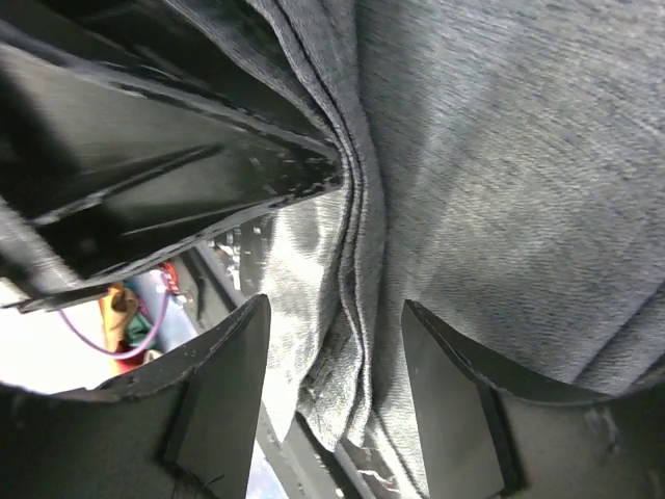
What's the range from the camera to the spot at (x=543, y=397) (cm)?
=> It's about 6.1 cm away.
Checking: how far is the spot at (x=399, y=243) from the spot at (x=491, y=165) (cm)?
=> Looks like 5.3 cm.
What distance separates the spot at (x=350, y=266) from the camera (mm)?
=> Looks like 184 mm.
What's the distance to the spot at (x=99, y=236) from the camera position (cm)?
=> 11.7 cm or so.
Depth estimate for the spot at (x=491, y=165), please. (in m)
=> Around 0.123 m.
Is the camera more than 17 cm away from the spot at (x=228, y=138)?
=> No.
